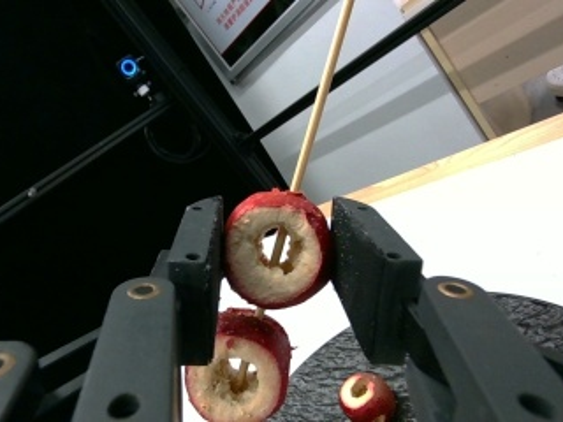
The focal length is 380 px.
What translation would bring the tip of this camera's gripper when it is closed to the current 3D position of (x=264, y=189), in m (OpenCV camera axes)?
(-0.073, -0.101, 1.499)

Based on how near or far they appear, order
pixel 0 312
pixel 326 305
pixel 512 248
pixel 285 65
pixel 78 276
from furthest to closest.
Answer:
pixel 285 65
pixel 78 276
pixel 0 312
pixel 326 305
pixel 512 248

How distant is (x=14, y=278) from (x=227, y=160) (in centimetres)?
86.7

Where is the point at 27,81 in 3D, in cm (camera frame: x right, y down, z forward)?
(-82.5, -42.0, 115.9)

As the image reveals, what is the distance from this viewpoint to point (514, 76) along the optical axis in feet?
4.41

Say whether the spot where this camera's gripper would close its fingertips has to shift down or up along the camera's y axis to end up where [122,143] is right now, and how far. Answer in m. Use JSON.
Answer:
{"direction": "up", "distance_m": 0.254}

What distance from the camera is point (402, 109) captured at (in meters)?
1.51

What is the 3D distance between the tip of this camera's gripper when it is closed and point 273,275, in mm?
17

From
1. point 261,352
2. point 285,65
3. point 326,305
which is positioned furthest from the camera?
point 285,65

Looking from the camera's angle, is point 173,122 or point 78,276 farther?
point 173,122

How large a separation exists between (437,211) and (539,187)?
0.273 ft

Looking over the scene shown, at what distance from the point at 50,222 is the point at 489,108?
1.58 meters

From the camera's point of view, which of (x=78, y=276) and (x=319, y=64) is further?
(x=319, y=64)

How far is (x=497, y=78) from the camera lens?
1.36m

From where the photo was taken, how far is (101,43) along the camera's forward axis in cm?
137.6

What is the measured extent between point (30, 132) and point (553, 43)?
65.21 inches

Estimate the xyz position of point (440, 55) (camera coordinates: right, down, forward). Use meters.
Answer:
(0.543, -0.536, 1.363)

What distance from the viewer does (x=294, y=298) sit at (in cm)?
9.8

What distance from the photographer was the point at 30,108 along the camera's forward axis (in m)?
1.15

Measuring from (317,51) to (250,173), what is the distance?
0.53 m

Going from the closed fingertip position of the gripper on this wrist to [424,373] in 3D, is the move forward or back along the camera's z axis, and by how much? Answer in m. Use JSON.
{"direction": "back", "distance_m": 0.044}

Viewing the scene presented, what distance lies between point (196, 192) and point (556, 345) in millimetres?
1436

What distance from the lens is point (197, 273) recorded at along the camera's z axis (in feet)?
0.24

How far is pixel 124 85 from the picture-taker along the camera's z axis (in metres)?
1.40

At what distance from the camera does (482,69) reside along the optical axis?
1363 mm

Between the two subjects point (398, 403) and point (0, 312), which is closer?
point (398, 403)

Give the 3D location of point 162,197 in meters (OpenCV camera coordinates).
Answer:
(-0.455, -0.050, 1.422)
